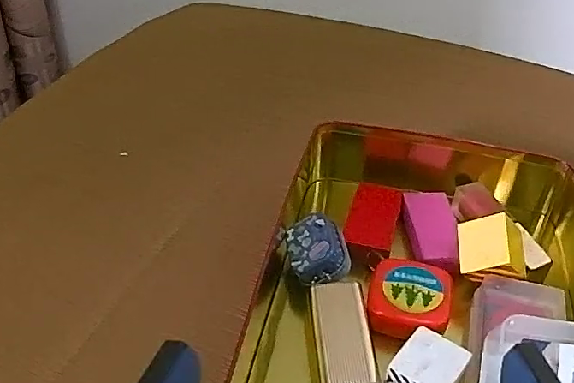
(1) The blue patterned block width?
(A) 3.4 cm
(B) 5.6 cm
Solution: A
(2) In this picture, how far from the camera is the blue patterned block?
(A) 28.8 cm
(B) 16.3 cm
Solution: A
